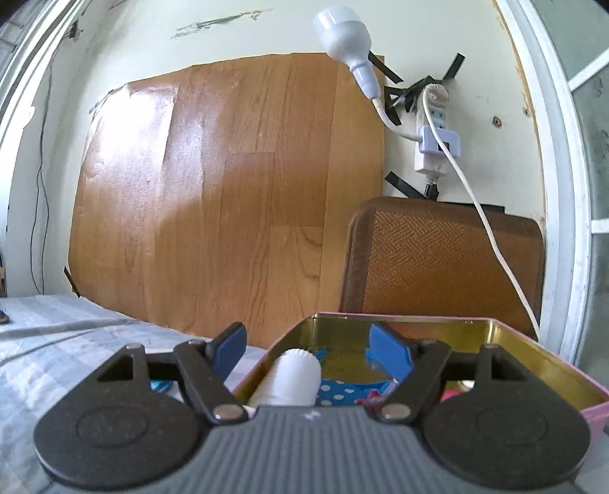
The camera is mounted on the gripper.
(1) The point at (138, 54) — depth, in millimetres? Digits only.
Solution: 514
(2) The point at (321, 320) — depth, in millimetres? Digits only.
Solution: 427
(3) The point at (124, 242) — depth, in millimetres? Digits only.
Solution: 503
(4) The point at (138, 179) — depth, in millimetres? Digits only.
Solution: 490
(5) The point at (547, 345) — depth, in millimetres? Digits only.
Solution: 369
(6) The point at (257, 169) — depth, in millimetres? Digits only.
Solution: 444
